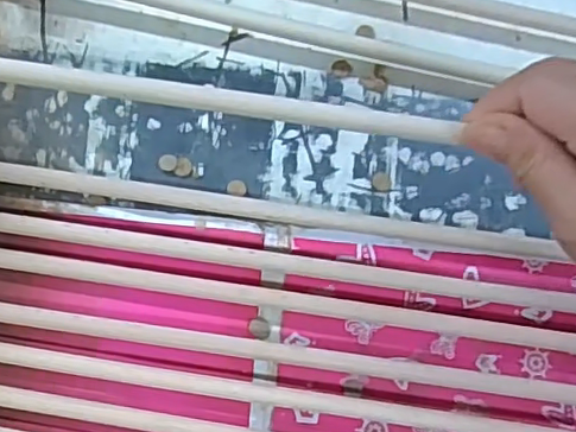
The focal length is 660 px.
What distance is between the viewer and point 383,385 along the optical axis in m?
0.357

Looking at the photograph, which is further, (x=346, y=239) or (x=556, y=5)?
(x=556, y=5)

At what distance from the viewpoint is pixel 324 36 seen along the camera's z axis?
0.394 metres

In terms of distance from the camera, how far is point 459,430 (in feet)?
1.177

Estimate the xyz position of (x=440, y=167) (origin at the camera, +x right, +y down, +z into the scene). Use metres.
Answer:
(0.082, -0.025, 0.389)

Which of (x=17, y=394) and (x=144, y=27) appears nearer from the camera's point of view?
(x=17, y=394)

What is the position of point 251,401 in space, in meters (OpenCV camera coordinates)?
(-0.019, 0.098, 0.343)

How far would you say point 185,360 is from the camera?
0.342 metres

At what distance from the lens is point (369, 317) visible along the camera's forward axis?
0.364m

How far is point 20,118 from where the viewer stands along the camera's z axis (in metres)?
0.353

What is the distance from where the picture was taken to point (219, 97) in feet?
1.228

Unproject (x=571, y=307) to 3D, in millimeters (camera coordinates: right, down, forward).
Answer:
(147, 50, 375)

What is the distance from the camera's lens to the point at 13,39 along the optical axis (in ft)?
1.182

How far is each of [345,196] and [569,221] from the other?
0.407 ft

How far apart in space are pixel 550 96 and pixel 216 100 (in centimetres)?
17.0

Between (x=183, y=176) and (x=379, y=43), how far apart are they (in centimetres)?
13.5

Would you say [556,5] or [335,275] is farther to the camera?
[556,5]

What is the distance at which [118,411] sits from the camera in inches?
12.89

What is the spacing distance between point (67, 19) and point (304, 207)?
0.558ft

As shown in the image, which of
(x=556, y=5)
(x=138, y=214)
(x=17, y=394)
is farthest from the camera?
(x=556, y=5)

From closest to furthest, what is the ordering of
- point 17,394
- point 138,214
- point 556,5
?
1. point 17,394
2. point 138,214
3. point 556,5

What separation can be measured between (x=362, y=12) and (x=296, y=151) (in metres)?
0.091

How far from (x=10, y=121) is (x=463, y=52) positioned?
257 mm
